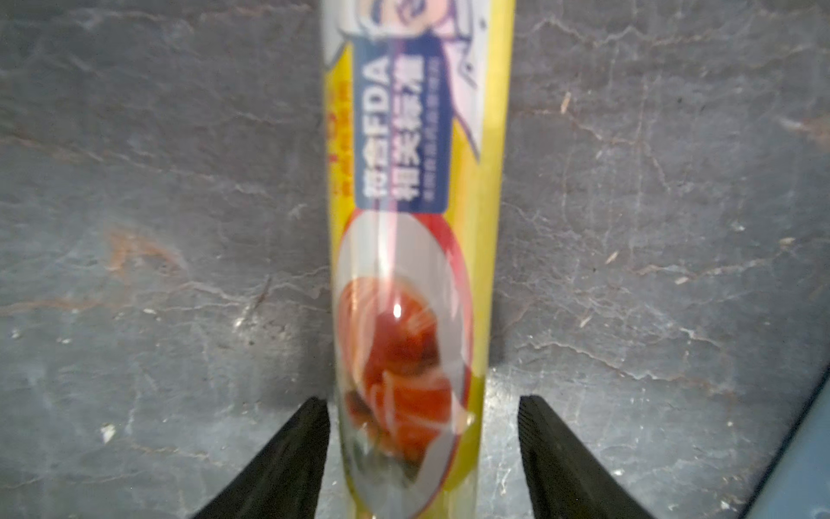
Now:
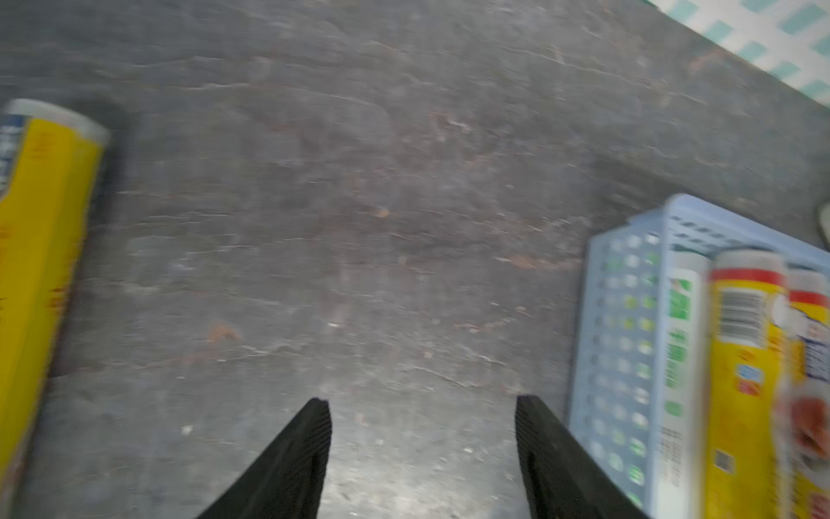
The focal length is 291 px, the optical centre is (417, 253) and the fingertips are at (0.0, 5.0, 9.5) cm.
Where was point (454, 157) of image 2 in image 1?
out of view
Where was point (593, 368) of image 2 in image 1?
out of view
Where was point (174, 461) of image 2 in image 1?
[94, 481]
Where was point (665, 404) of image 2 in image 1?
out of view
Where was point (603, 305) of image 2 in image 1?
out of view
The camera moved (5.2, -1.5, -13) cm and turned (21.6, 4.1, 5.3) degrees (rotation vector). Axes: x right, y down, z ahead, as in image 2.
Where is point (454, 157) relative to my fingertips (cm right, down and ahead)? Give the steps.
Same point in image 1: out of view, so can't triangulate
Estimated depth ≈ 26.1 cm
Right of the camera ≈ 3.3 cm
Down from the camera ≈ -8.1 cm
From the fingertips = (right, down, depth) − fingertips = (3.3, -8.1, 26.1) − (0.0, 5.0, 9.5) = (3.3, -13.1, 16.6) cm
Between the fingers? no
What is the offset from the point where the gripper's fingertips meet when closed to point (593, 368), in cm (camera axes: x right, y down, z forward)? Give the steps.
Same point in image 1: out of view, so can't triangulate
Estimated depth ≈ 23.1 cm
Right of the camera ≈ 14.0 cm
Down from the camera ≈ 8.6 cm
From the fingertips = (right, down, depth) − fingertips = (14.0, 8.6, 23.1) − (0.0, 5.0, 9.5) = (14.0, 3.6, 13.6) cm
Between the fingers? no
